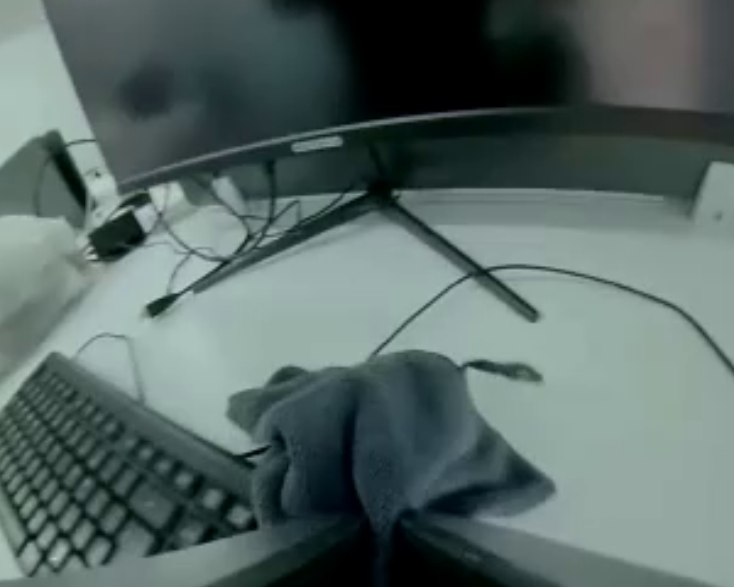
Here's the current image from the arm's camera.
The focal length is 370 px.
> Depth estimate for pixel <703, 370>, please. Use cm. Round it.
About 17 centimeters.
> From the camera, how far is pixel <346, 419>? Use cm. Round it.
About 11 centimeters.
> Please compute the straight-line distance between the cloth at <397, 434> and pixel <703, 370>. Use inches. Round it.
About 8 inches.
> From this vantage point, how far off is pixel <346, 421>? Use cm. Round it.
About 11 centimeters.
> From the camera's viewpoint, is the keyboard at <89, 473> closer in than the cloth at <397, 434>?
No.
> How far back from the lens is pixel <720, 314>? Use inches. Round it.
About 7 inches.
